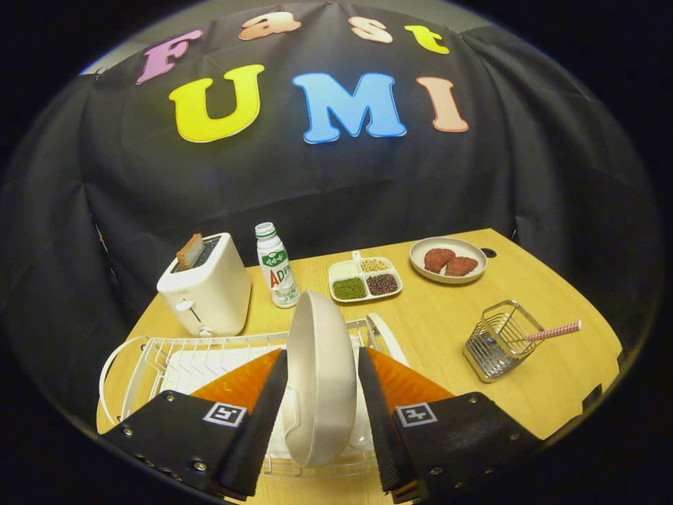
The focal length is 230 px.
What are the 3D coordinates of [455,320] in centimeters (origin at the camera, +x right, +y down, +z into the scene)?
(22.4, 14.4, 37.2)

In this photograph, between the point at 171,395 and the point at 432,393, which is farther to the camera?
the point at 432,393

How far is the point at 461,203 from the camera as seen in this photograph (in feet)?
2.63

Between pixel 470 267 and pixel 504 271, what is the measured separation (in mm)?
111

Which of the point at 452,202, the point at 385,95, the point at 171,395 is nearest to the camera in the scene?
the point at 171,395

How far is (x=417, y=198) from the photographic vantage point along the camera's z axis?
759 millimetres

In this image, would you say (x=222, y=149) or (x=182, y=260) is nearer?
(x=182, y=260)

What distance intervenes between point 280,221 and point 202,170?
31.3cm

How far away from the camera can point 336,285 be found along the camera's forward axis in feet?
1.65

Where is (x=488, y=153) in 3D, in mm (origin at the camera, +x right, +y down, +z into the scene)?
(640, -480, 718)

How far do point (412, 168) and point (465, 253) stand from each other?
37.9 centimetres

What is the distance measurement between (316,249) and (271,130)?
45.9cm

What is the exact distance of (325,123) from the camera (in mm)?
597

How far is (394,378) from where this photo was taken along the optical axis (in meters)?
0.10

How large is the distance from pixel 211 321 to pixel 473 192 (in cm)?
99.3

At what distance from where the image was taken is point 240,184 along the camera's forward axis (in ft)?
2.00

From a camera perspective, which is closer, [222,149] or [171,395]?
[171,395]

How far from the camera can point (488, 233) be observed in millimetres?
678

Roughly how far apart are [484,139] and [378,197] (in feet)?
1.91

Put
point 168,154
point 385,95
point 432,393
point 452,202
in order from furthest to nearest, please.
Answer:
point 452,202 → point 385,95 → point 168,154 → point 432,393

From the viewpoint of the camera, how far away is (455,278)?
447mm

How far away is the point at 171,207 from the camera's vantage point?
1.876ft

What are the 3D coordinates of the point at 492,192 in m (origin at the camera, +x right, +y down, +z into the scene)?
(0.674, -0.304, 0.795)
